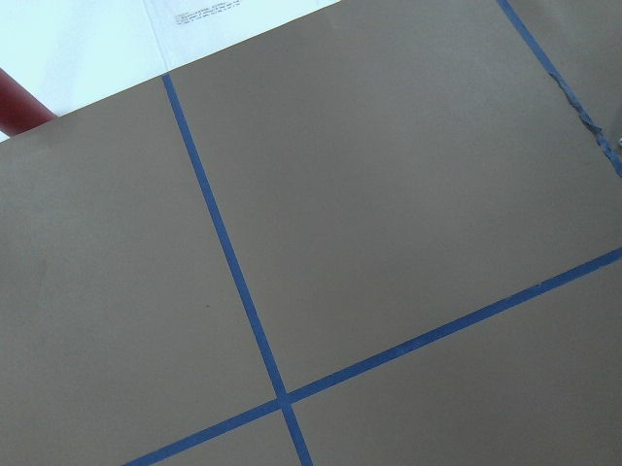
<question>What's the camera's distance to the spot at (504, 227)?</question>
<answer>About 17.9 inches.</answer>
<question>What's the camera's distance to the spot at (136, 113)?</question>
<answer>About 21.0 inches.</answer>
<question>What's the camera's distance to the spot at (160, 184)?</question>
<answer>About 19.9 inches.</answer>
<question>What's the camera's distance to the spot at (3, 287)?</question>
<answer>About 19.2 inches.</answer>
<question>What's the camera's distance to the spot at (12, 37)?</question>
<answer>About 28.4 inches.</answer>
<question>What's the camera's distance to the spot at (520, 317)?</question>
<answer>About 16.9 inches.</answer>
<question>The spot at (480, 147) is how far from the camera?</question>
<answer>Estimated at 19.0 inches.</answer>
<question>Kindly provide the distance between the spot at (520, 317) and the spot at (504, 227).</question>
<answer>My estimate is 3.5 inches.</answer>
